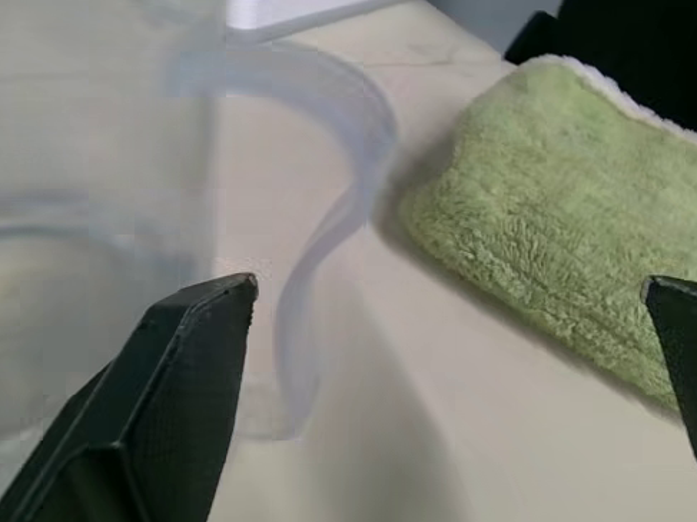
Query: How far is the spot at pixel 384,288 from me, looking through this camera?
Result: 197 millimetres
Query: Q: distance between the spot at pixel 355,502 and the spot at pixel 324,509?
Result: 8 millimetres
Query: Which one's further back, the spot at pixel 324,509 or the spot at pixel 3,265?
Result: The spot at pixel 3,265
